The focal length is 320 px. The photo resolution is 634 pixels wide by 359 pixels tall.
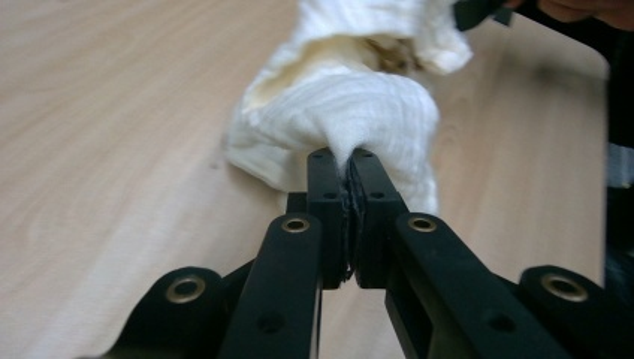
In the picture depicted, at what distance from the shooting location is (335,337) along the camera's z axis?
154 mm

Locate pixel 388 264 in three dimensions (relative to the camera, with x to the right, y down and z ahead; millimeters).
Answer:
(18, 21, 81)

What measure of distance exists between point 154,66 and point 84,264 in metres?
0.138

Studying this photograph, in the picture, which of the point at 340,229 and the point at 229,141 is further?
the point at 229,141

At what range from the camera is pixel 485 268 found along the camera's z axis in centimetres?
6.1

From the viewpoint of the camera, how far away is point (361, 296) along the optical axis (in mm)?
166

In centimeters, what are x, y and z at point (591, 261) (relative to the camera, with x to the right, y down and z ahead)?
(17.4, 5.2, 20.3)

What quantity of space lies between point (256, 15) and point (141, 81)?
11.7 centimetres

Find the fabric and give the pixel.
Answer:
(352, 112)

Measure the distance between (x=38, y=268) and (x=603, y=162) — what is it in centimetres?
37.6

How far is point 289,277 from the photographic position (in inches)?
2.40

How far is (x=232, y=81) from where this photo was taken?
0.229 m

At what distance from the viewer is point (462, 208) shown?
0.206 meters

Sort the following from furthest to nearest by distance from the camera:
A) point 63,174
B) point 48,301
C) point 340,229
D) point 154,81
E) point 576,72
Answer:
point 576,72 → point 154,81 → point 63,174 → point 48,301 → point 340,229

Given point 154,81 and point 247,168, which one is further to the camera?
point 154,81

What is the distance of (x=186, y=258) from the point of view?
16.1 cm

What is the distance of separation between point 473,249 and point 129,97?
9.18 inches

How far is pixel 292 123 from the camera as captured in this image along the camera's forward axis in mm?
131
